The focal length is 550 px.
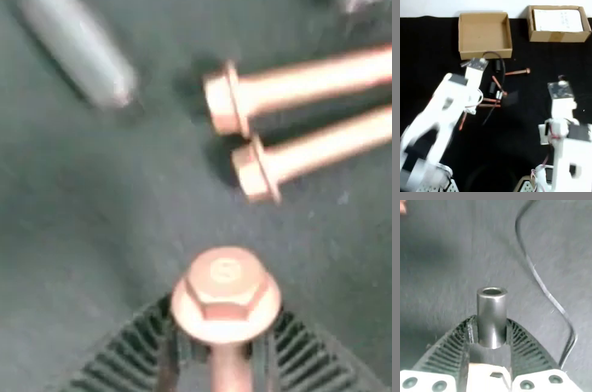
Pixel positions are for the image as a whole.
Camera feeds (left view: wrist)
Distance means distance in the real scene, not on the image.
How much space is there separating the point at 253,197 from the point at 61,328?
0.08m

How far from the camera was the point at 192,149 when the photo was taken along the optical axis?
16.6cm

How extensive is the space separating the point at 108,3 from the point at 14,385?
127mm

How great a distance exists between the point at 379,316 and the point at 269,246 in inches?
1.68

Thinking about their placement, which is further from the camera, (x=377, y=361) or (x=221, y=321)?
(x=377, y=361)

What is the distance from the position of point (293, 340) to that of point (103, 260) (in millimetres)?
89

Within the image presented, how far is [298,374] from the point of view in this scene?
0.09 metres

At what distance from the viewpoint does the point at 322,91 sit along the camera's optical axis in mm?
147

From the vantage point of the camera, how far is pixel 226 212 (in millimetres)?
169

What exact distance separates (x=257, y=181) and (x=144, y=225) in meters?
0.04

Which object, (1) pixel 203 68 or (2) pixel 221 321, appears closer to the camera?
(2) pixel 221 321

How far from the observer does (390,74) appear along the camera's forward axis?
0.473ft

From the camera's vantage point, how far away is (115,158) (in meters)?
0.17

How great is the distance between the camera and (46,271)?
0.18 metres

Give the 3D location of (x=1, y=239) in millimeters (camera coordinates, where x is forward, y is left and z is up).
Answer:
(180, 60, -14)

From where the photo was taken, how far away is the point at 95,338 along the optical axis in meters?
0.18

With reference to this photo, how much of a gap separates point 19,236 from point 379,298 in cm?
11.5

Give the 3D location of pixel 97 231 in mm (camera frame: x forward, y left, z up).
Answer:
(176, 31, -11)

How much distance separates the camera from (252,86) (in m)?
0.15

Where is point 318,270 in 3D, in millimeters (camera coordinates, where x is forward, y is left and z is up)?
(169, -39, -23)

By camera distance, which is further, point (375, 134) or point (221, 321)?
point (375, 134)
